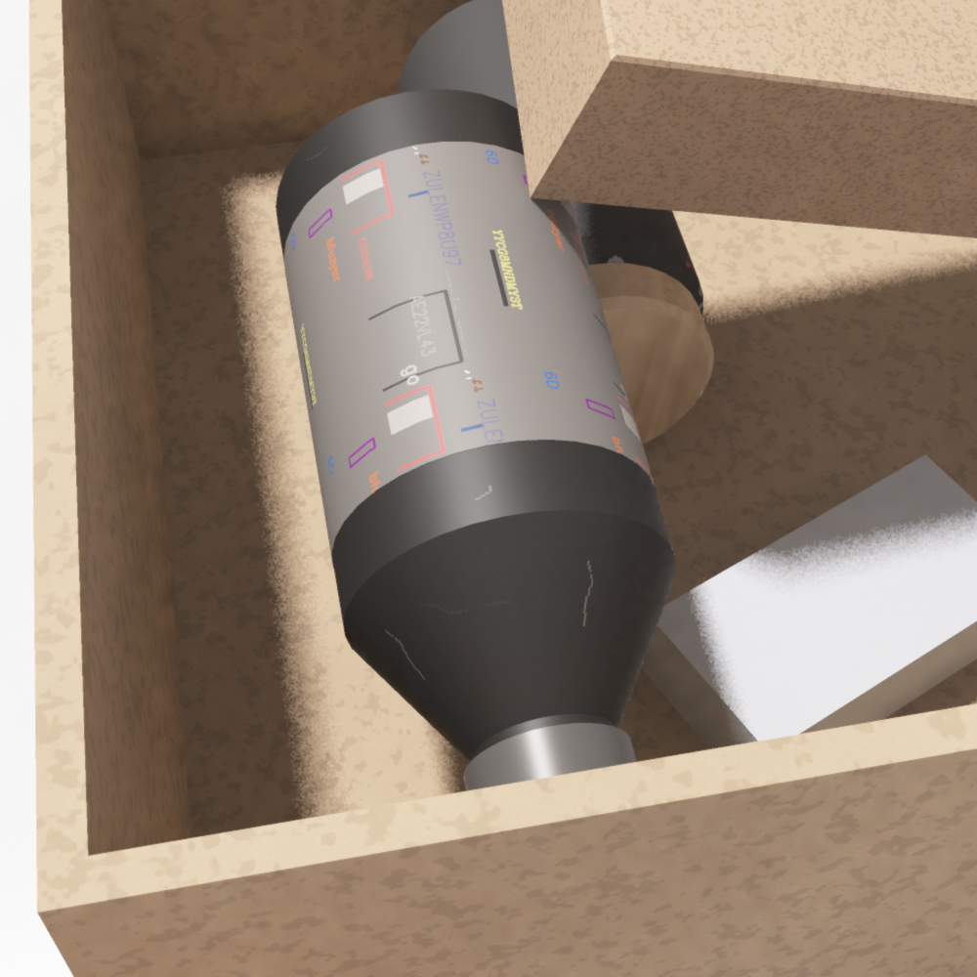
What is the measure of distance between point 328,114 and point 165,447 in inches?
5.09

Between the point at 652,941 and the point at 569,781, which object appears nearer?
the point at 569,781

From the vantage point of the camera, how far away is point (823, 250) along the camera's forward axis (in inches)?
17.67

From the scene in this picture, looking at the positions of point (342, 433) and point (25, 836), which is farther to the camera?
point (25, 836)

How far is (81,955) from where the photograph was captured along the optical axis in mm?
216

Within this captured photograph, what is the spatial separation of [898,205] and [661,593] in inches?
4.12

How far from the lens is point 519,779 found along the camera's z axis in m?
0.26

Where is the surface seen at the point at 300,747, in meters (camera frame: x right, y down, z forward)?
(-0.042, 0.058, 0.350)

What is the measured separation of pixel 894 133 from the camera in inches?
11.94

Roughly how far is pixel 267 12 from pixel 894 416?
0.21 metres

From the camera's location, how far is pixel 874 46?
295 mm

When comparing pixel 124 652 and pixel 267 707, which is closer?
pixel 124 652

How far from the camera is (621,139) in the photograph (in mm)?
295

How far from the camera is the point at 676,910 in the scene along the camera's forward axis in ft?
0.80

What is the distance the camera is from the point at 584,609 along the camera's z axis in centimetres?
26.7

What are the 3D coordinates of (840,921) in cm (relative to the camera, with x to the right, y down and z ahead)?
(5.8, 7.2, 26.0)

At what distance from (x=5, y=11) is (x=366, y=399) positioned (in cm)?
31.4
